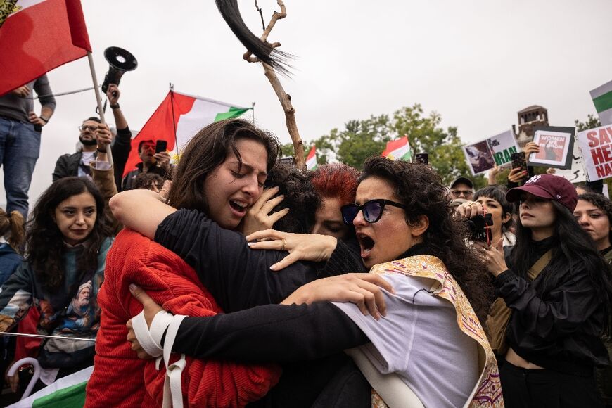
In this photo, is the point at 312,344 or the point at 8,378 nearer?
the point at 312,344

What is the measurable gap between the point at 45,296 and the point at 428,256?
8.79ft

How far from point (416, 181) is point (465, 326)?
0.73 meters

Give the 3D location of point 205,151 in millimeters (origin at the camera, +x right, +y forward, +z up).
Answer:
(-440, 1845, 229)

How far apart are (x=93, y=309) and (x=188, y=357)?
200cm

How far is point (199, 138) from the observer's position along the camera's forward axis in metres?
1.93

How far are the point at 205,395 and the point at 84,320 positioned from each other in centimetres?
208

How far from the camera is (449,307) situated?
1574 millimetres

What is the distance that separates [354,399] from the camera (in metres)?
1.36

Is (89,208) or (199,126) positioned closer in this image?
(89,208)

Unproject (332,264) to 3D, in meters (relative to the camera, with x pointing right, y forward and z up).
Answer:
(0.10, 1.67, -0.24)

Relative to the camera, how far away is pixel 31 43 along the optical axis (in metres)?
3.69

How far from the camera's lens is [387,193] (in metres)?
2.01

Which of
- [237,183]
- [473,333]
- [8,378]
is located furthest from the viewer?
[8,378]

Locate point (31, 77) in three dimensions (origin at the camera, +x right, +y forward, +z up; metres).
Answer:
(-2.37, 3.64, 1.09)

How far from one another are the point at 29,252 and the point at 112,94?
2.24m

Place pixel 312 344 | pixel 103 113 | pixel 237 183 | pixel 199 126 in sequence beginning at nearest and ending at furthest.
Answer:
pixel 312 344
pixel 237 183
pixel 103 113
pixel 199 126

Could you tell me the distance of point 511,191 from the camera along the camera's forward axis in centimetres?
349

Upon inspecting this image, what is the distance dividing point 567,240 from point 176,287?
2881mm

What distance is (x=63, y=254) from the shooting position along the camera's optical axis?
3.16 metres

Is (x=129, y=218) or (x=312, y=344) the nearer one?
(x=312, y=344)

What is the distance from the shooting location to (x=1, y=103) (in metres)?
4.48

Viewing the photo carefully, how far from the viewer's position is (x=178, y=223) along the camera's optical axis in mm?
1553
